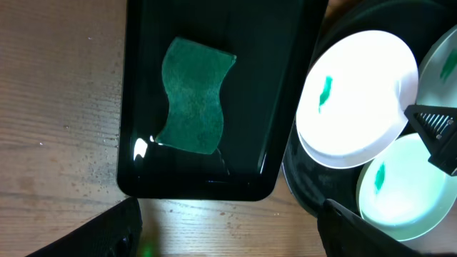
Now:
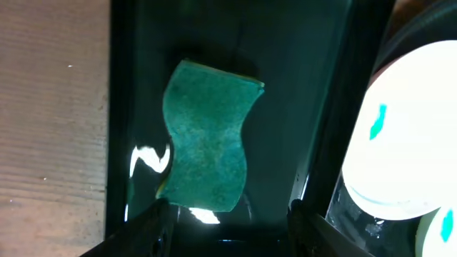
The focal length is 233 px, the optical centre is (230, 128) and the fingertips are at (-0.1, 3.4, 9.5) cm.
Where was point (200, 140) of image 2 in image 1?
[189, 96]
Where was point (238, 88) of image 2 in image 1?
[217, 58]
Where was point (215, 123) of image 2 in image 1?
[199, 83]
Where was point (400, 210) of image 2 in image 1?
[343, 162]
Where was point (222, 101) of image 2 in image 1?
[205, 67]
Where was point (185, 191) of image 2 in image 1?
[177, 136]
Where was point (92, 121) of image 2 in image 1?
[106, 82]
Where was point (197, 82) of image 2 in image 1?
[187, 53]
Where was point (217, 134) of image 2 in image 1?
[201, 92]
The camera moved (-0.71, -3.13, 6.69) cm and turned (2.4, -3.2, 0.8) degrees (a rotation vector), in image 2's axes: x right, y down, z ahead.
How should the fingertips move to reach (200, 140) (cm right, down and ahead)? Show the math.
Match in image 1: (189, 96)
Lens distortion: small
With the camera's turn undone = (189, 96) rotated by (-2.4, 3.2, -0.8) degrees = (202, 107)
Parallax in y = 107 - 140 = -33 px
Pixels from centre = 107 - 128 = -21 px
Depth = (focal length × move down - pixels from centre × move ahead) / parallax = (233 × (-3.13) - (-21) × 6.69) / (-33) = (-729.29 - (-140.49)) / (-33) = -588.8 / (-33) = 17.8 cm
Right of the camera = (x - centre x) × depth / focal length = (200 - 230) × 17.8 / 233 = -2.3 cm
Down from the camera = (y - centre y) × depth / focal length = (140 - 128) × 17.8 / 233 = 0.9 cm
From the fingertips = (right, down, depth) - fingertips = (-2.3, 0.9, 17.8) - (-0.1, 3.4, 9.5) = (-2.2, -2.5, 8.3) cm
Would the fingertips close on that exact spot? no
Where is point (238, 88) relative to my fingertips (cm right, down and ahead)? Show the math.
Match in image 1: (217, 58)
Lens distortion: small
With the camera's turn undone = (217, 58) rotated by (-2.4, 3.2, -0.8) degrees = (229, 69)
Parallax in y = 69 - 88 = -19 px
Pixels from centre = 69 - 128 = -59 px
Depth = (focal length × move down - pixels from centre × move ahead) / parallax = (233 × (-3.13) - (-59) × 6.69) / (-19) = (-729.29 - (-394.71)) / (-19) = -334.58 / (-19) = 17.6 cm
Right of the camera = (x - centre x) × depth / focal length = (238 - 230) × 17.6 / 233 = 0.6 cm
Down from the camera = (y - centre y) × depth / focal length = (88 - 128) × 17.6 / 233 = -3.0 cm
From the fingertips = (right, down, depth) - fingertips = (0.6, -3.0, 17.6) - (-0.1, 3.4, 9.5) = (0.7, -6.4, 8.1) cm
Would the fingertips close on that exact spot? no
